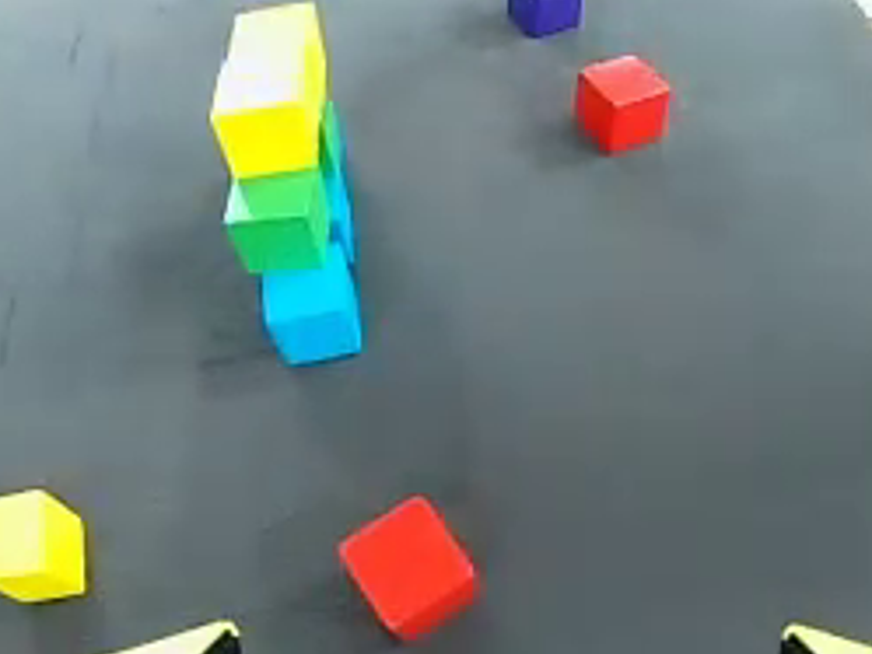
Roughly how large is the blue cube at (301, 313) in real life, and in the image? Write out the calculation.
Physical size ≈ 3.3 cm
Edge pixels: (266, 325), (356, 295)
Size in the image = √((356 - 266)² + (325 - 295)²) = 95 px
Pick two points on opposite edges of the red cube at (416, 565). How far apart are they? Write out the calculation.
Physical size ≈ 3.0 cm
Edge pixels: (368, 597), (453, 541)
Size in the image = √((453 - 368)² + (597 - 541)²) = 102 px
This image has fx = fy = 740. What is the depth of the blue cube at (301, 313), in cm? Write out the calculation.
Depth = focal length × physical size / size in the image = 740 × 3.3 / 95 = 25.7 cm
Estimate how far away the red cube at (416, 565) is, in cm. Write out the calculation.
Depth = focal length × physical size / size in the image = 740 × 3.0 / 102 = 21.8 cm
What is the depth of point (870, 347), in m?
0.276
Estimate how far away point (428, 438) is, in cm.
25.6
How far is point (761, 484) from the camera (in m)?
0.248
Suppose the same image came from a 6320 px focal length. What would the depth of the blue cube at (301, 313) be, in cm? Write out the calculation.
Depth = focal length × physical size / size in the image = 6320 × 3.3 / 95 = 219.5 cm
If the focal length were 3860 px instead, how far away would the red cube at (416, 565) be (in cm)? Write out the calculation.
Depth = focal length × physical size / size in the image = 3860 × 3.0 / 102 = 113.5 cm
